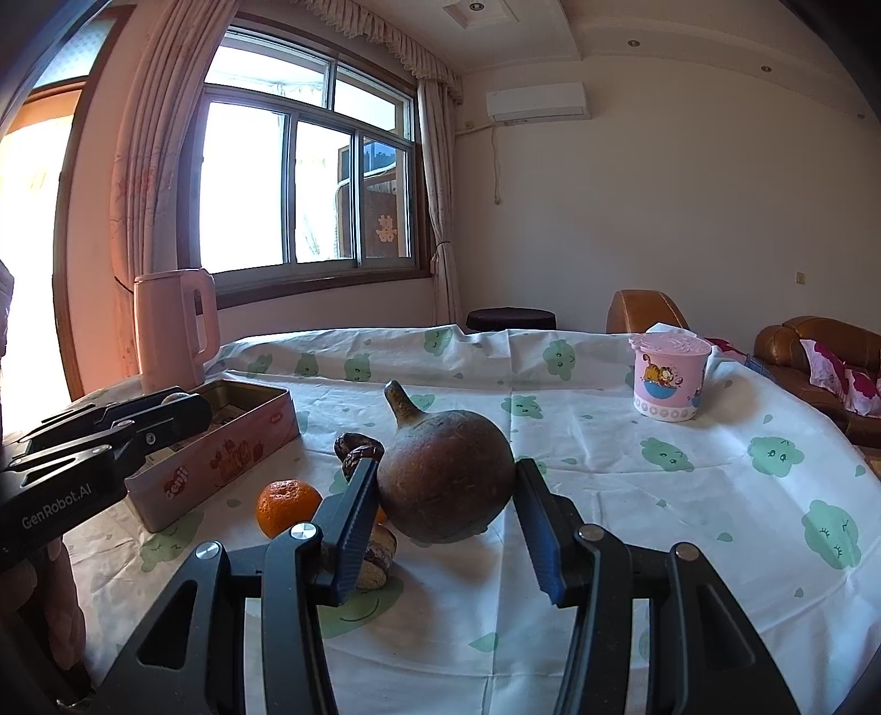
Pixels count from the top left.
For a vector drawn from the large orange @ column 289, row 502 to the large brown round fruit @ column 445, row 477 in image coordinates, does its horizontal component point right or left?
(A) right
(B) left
A
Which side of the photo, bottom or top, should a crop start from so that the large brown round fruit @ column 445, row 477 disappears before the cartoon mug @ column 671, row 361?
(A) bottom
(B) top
A
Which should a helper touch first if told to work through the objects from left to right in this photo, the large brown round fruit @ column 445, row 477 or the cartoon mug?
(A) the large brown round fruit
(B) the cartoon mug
A
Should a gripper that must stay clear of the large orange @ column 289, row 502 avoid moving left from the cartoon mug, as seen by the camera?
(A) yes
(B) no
A
